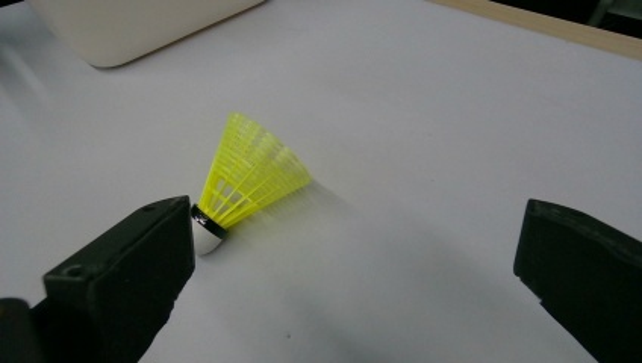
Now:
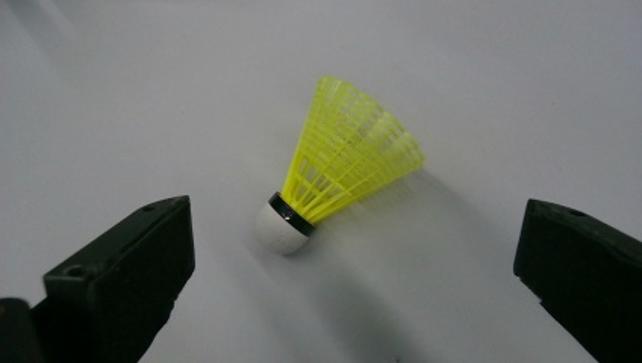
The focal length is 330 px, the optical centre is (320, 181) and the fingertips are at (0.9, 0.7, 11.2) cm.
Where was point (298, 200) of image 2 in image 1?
[215, 211]
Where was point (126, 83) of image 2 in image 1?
[90, 135]
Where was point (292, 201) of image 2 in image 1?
[210, 212]
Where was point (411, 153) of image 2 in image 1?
[303, 171]
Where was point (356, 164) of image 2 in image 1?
[261, 182]
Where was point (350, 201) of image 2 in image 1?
[256, 210]
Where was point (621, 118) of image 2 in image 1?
[480, 143]
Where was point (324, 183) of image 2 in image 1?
[236, 197]
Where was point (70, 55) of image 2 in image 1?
[45, 115]
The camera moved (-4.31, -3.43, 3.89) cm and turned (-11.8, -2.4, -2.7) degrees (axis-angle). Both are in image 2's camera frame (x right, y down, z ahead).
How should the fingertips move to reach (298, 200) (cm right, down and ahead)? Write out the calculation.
Same point in image 1: (215, 211)
Lens distortion: small
With the camera's turn undone = (215, 211) rotated by (11.8, 2.4, 2.7) degrees = (230, 138)
Disparity in x = 230 - 298 = -68 px
Pixels from centre = 230 - 320 = -90 px
Depth = (focal length · move right - pixels from centre · move ahead) / disparity = (330 · (-4.31) - (-90) · 3.89) / (-68) = (-1422.3 - (-350.1)) / (-68) = -1072.2 / (-68) = 15.8 cm
Right of the camera = (x - centre x) · depth / focal length = (298 - 320) · 15.8 / 330 = -1.1 cm
Down from the camera = (y - centre y) · depth / focal length = (200 - 181) · 15.8 / 330 = 0.9 cm
Offset = (right, down, depth) - fingertips = (-1.1, 0.9, 15.8) - (0.9, 0.7, 11.2) = (-2.0, 0.2, 4.6) cm
Would the fingertips close on that exact spot? no
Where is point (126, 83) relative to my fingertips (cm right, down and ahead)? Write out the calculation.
Same point in image 1: (90, 135)
Lens distortion: small
With the camera's turn undone = (90, 135) rotated by (11.8, 2.4, 2.7) degrees = (102, 54)
Disparity in y = 54 - 83 = -29 px
Pixels from centre = 54 - 181 = -127 px
Depth = (focal length · move down - pixels from centre · move ahead) / disparity = (330 · (-3.43) - (-127) · 3.89) / (-29) = (-1131.9 - (-494.03)) / (-29) = -637.87 / (-29) = 22.0 cm
Right of the camera = (x - centre x) · depth / focal length = (126 - 320) · 22.0 / 330 = -12.9 cm
Down from the camera = (y - centre y) · depth / focal length = (83 - 181) · 22.0 / 330 = -6.5 cm
Offset = (right, down, depth) - fingertips = (-12.9, -6.5, 22.0) - (0.9, 0.7, 11.2) = (-13.8, -7.2, 10.8) cm
Would the fingertips close on that exact spot? no
